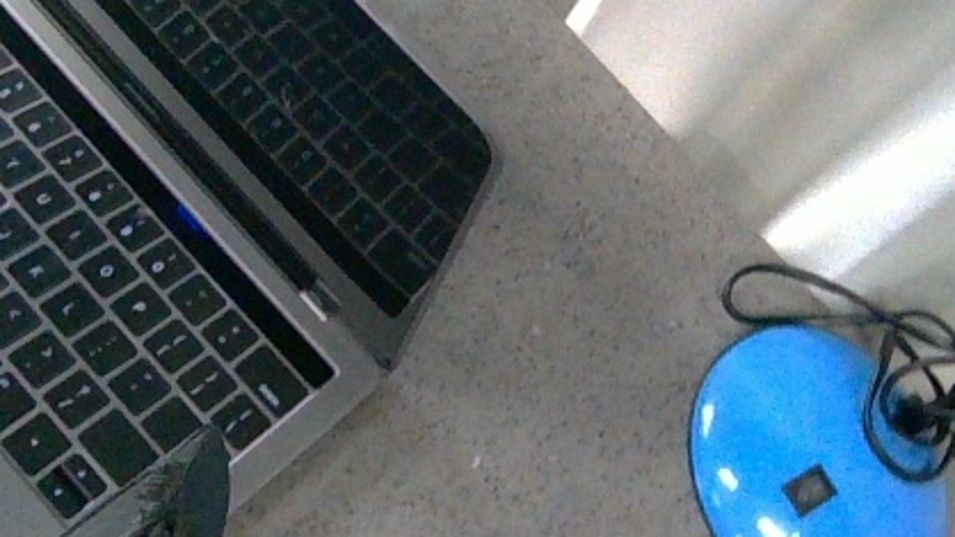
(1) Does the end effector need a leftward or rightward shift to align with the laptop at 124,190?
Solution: I'd say left.
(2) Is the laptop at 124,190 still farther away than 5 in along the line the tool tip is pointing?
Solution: Yes.
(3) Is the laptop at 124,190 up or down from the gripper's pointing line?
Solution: Shift down.
